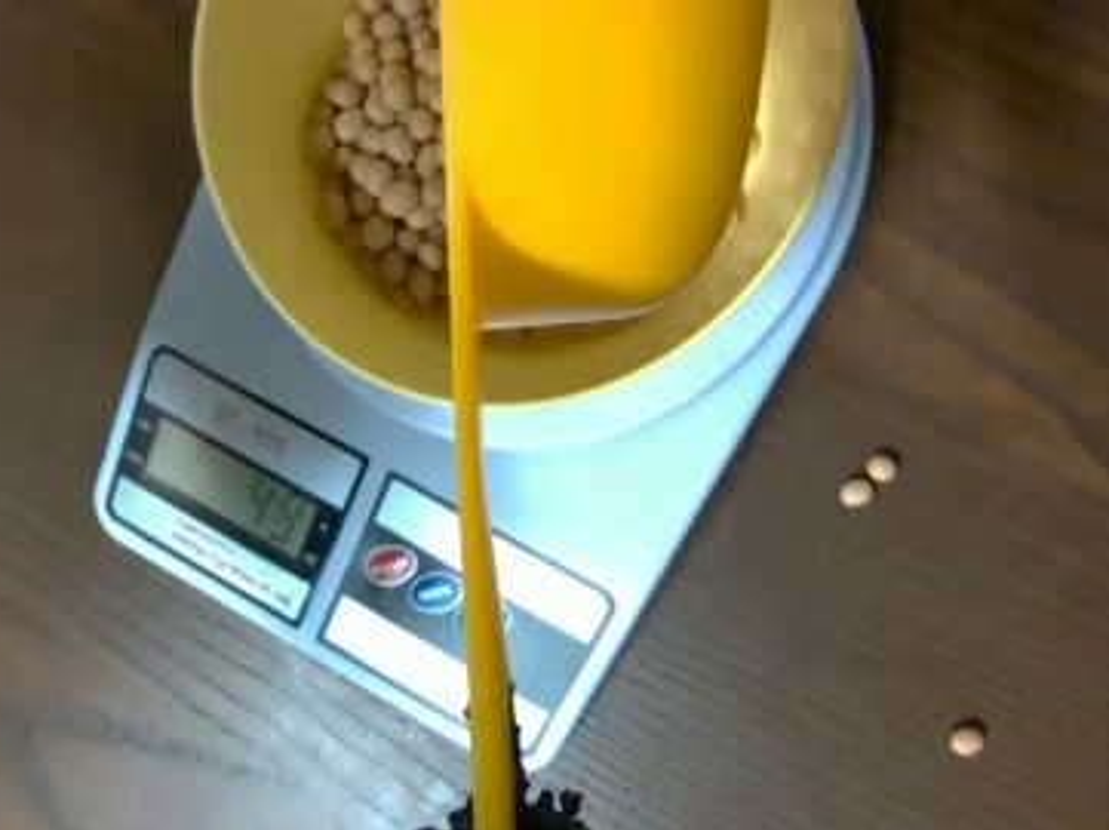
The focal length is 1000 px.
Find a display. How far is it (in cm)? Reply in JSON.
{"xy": [188, 465], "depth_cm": 27.8}
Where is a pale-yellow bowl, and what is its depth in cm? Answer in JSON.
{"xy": [302, 287], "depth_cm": 19.9}
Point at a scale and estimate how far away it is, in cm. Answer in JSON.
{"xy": [278, 490], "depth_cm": 27.1}
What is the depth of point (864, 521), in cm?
25.4
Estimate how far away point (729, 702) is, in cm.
27.1
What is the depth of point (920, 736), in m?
0.26
